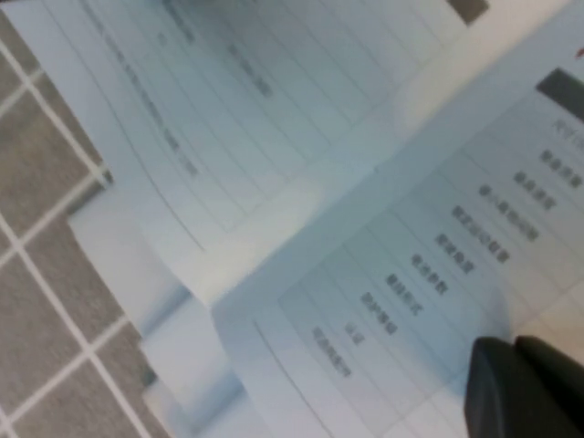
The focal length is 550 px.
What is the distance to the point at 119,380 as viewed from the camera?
18.7 centimetres

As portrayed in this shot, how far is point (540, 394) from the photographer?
0.302ft

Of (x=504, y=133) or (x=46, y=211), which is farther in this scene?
(x=46, y=211)

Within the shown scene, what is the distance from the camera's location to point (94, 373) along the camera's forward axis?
7.49 inches

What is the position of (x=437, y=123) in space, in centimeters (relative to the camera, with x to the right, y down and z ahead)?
(3.9, -2.9, 14.8)

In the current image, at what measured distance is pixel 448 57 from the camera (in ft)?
0.48

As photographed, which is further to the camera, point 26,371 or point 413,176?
point 26,371

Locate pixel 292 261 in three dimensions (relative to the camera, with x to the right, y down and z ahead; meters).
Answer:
(0.001, 0.009, 0.160)

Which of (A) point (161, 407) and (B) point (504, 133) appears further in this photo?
(A) point (161, 407)

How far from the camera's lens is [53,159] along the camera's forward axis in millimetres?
203

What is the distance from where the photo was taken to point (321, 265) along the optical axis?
157mm

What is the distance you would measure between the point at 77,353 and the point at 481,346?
14.0cm

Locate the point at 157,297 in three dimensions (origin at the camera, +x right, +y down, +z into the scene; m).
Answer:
(-0.043, 0.021, 0.178)

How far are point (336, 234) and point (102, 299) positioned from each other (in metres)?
0.09

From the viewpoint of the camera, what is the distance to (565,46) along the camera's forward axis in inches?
5.48

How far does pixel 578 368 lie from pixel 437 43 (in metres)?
0.09

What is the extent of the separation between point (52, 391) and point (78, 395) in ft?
0.04

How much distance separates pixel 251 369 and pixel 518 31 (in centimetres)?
11.6

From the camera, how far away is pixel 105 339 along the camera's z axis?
19.0cm

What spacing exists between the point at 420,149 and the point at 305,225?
3.8 cm

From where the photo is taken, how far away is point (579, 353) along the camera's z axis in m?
0.13
